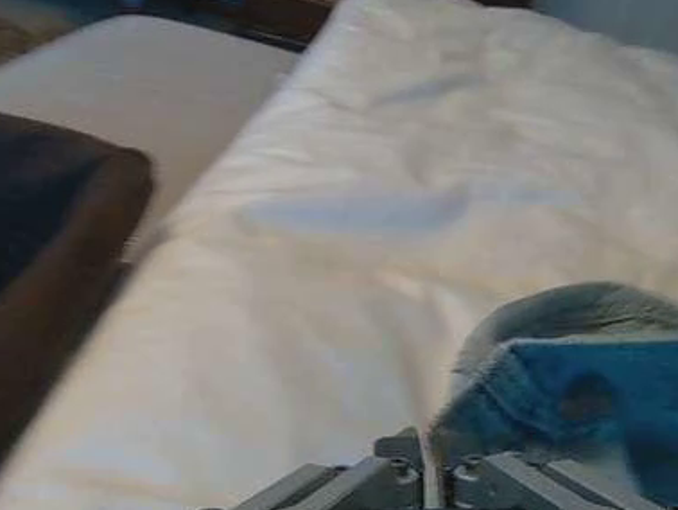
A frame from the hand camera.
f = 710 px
How far into the scene is the surface at 338,403, counting from the camera in mm?
Around 294 mm.
Based on this photo, what's the distance between the surface at 304,202 and the surface at 675,216 in mm?
Around 340 mm.
For my depth test, please say which of the surface at 386,45 and the surface at 675,216 is the farther object.
The surface at 386,45.
Would you say the surface at 304,202 sits under 320 mm away from the camera?
No.
Tell me the distance from the viewpoint to the surface at 8,169. (in mm)
Around 391 mm.
